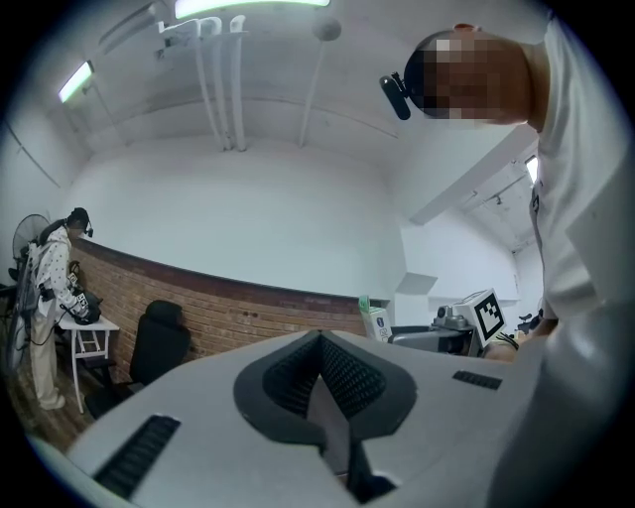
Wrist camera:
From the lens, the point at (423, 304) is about 114.8 cm away.
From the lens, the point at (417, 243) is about 118.0 cm away.
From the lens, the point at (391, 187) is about 158.9 cm away.
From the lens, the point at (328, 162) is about 163.5 cm away.
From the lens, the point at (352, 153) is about 171.9 cm away.
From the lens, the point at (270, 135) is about 154.1 cm away.
